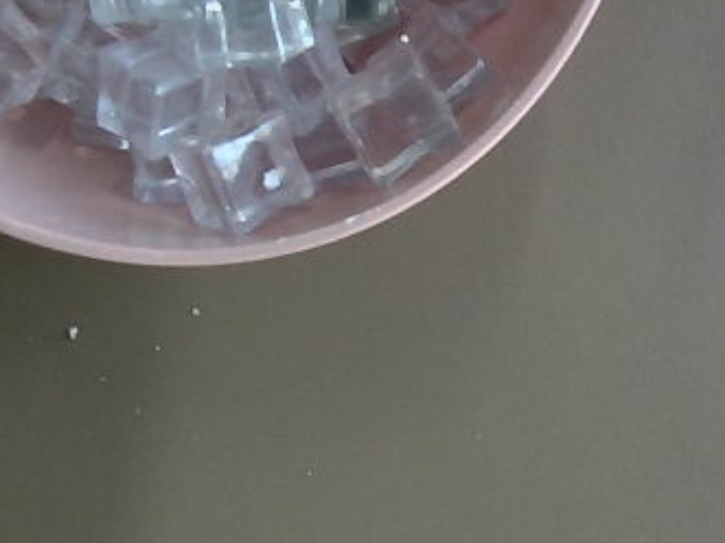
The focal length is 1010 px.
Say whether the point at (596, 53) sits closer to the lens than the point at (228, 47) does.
no
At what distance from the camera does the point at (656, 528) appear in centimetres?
32.1 cm
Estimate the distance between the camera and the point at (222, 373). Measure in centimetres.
31.9 cm
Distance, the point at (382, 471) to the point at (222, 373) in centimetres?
5.9 cm
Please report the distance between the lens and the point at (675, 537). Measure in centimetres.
32.1 cm
